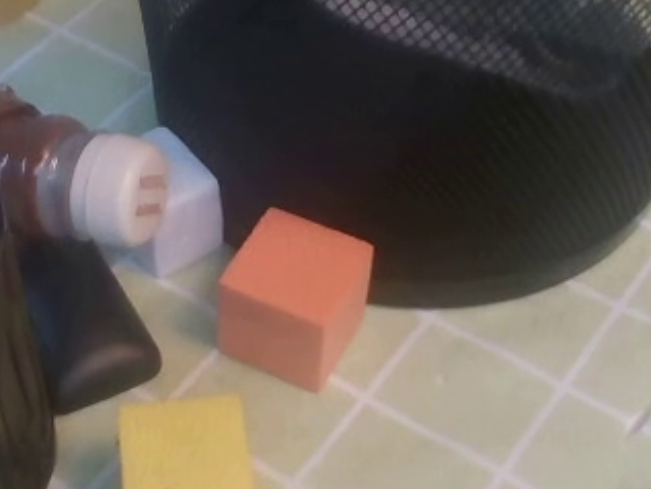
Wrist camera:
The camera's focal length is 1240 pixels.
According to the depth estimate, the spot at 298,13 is 343 millimeters from the camera.
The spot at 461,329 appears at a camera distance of 399 millimeters.
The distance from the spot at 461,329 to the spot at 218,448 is 108 millimeters.
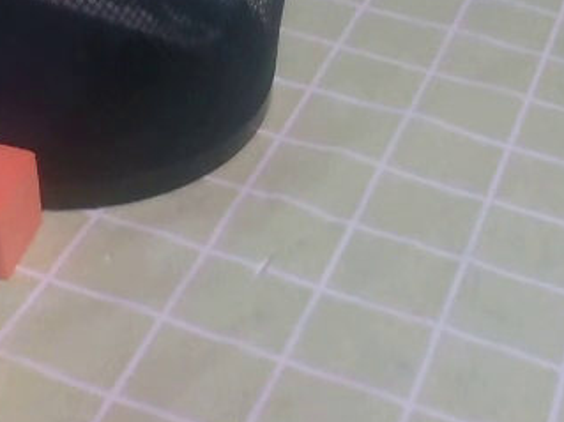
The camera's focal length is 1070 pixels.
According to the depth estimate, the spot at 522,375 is 399 millimeters from the camera.
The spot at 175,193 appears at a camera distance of 440 millimeters.
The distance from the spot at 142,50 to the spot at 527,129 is 203 millimeters.
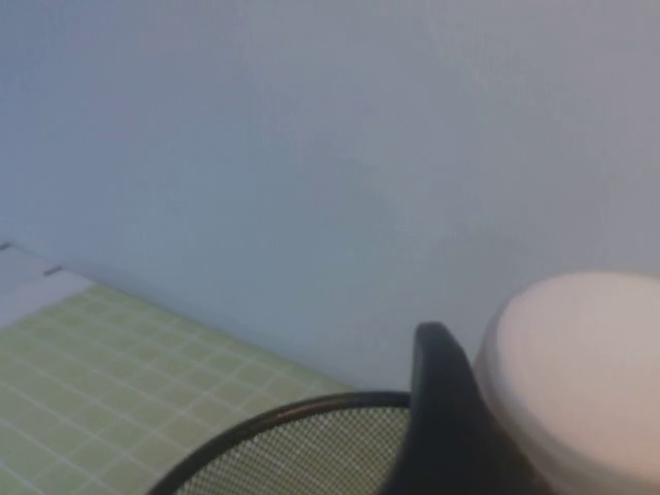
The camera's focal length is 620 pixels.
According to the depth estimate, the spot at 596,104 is 494 millimeters from the camera.
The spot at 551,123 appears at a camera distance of 521 millimeters.
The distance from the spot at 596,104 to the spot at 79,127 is 686 millimeters.
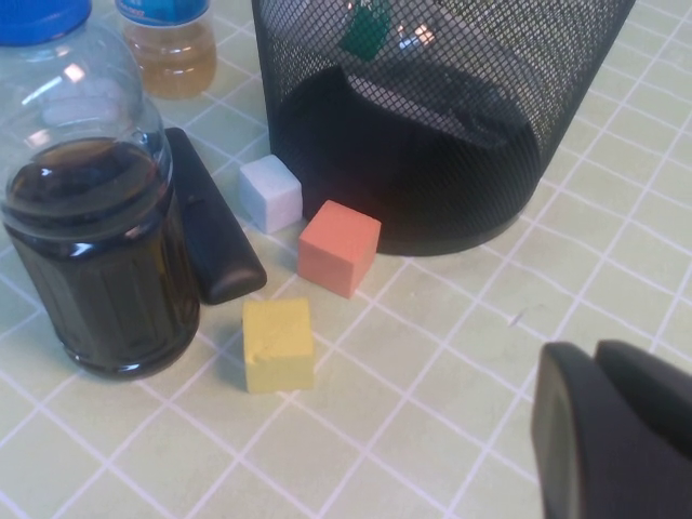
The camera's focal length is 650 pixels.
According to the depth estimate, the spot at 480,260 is 405 millimeters from the camera.
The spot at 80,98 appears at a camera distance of 228 millimeters.
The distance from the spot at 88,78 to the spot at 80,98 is 8 millimeters.
